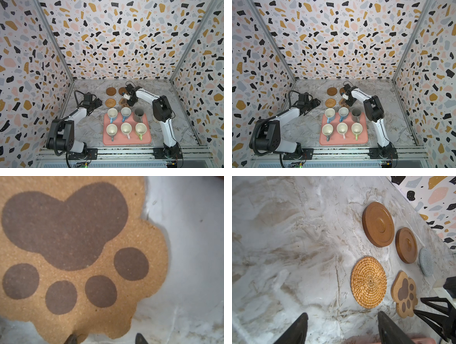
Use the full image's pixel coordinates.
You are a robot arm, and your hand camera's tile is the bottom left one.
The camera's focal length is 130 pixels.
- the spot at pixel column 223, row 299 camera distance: 112 mm.
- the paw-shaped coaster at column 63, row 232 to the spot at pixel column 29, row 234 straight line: 19 mm.
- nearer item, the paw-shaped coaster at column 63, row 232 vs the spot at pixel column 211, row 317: The paw-shaped coaster at column 63, row 232.
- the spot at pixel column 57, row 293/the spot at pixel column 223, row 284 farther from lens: The spot at pixel column 223, row 284.
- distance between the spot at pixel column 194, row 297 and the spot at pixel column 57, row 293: 105 mm.
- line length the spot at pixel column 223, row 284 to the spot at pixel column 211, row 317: 29 mm.
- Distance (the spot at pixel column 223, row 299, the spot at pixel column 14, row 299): 157 mm.
